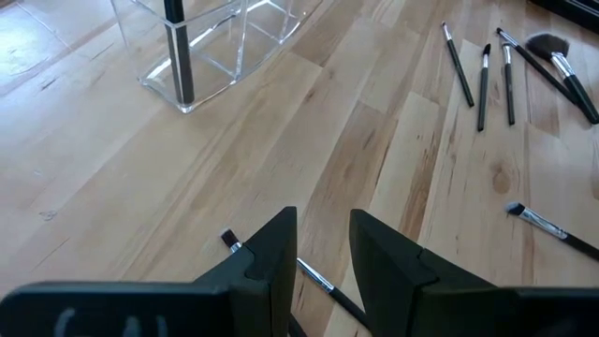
- Quick check: is the thin dark-handled makeup brush at <488, 47> on the right side of the gripper?
A. No B. Yes
- B. Yes
- In this view, are the fingertips located to the right of the thin black-handled makeup brush at <517, 209>?
A. No B. Yes
- A. No
- Relative to the photo, should the thin black-handled makeup brush at <517, 209> be pushed down or up so it arrives at the thin dark-handled makeup brush at <488, 47>?
A. up B. down
- A. up
- Camera-relative depth: does the thin dark-handled makeup brush at <488, 47> move closer or farther to get to the thin black-handled makeup brush at <517, 209>?
A. farther B. closer
- B. closer
